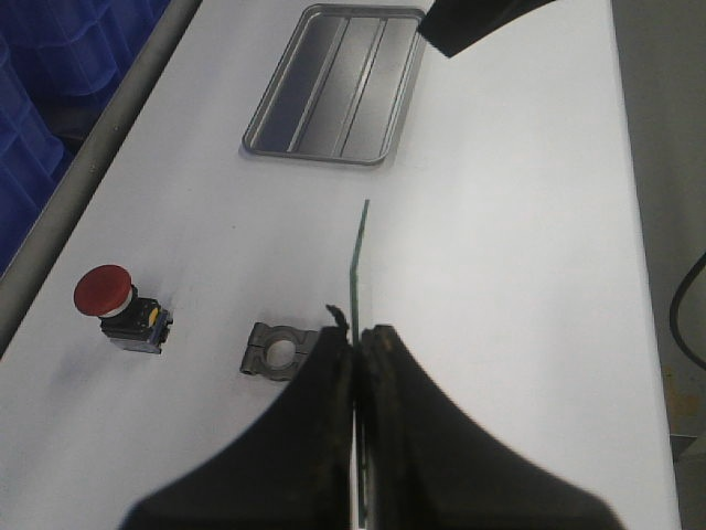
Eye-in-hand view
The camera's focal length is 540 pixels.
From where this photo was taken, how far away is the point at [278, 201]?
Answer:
0.491 meters
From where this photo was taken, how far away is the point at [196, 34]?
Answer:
0.653 meters
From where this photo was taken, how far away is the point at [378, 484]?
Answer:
0.087 meters
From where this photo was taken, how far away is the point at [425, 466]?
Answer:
0.066 meters
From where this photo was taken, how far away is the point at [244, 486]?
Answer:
0.061 meters
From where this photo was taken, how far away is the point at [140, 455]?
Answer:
0.376 meters
